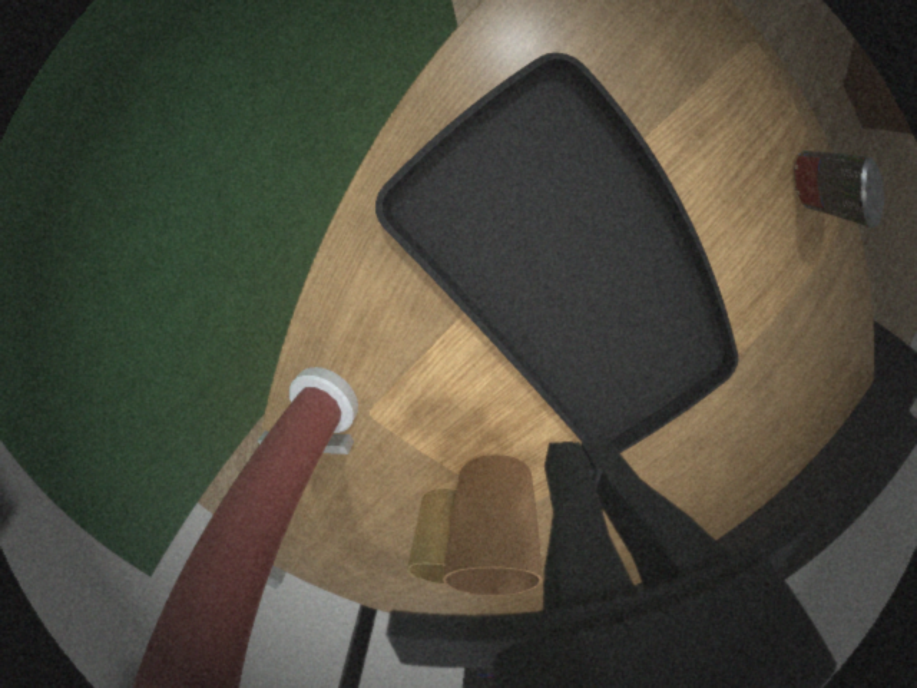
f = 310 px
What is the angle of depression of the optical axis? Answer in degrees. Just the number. 62
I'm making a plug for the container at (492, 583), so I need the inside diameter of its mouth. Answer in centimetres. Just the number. 10.2
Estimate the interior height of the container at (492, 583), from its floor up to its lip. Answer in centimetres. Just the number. 15.4
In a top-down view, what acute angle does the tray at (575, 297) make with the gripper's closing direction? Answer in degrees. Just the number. 47
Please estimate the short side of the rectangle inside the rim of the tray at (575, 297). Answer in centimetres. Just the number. 20.1
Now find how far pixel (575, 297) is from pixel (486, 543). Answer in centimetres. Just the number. 25.6
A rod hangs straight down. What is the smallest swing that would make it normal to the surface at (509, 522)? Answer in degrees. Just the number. 89
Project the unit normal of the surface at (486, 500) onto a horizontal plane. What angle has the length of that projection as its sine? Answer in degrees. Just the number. 89
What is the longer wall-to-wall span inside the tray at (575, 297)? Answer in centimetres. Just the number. 36.8
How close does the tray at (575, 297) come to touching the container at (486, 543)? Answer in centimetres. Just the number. 8.7
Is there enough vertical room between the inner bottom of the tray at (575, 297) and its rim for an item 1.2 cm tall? yes
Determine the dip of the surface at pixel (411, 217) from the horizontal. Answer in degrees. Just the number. 0
